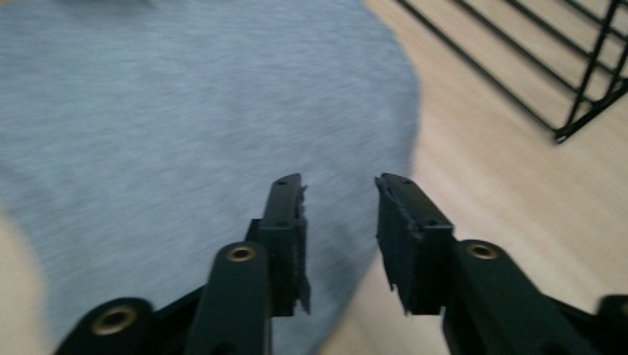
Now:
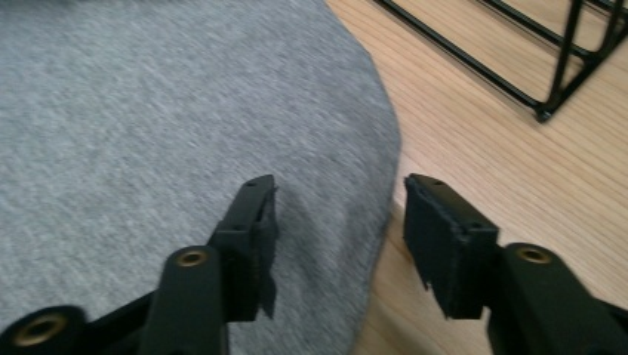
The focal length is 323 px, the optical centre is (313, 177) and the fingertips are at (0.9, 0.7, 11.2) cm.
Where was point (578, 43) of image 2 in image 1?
[588, 94]
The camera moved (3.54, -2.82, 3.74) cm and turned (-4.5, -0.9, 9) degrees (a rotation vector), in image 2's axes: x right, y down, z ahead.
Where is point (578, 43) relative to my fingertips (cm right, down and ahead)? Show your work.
Match in image 1: (588, 94)
Lens distortion: small
With the camera's turn undone = (588, 94) rotated by (4.5, 0.9, -9) degrees = (586, 20)
Disparity in y = 20 - 43 = -23 px
Pixels from centre = 20 - 177 = -157 px
Depth = (focal length × move down - pixels from centre × move ahead) / disparity = (323 × (-2.82) - (-157) × 3.74) / (-23) = (-910.86 - (-587.18)) / (-23) = -323.68 / (-23) = 14.1 cm
Right of the camera = (x - centre x) × depth / focal length = (578 - 313) × 14.1 / 323 = 11.6 cm
Down from the camera = (y - centre y) × depth / focal length = (43 - 177) × 14.1 / 323 = -5.8 cm
From the fingertips = (right, down, depth) - fingertips = (11.6, -5.8, 14.1) - (0.9, 0.7, 11.2) = (10.7, -6.5, 2.9) cm
If I closed now, would that point be between the fingertips? no
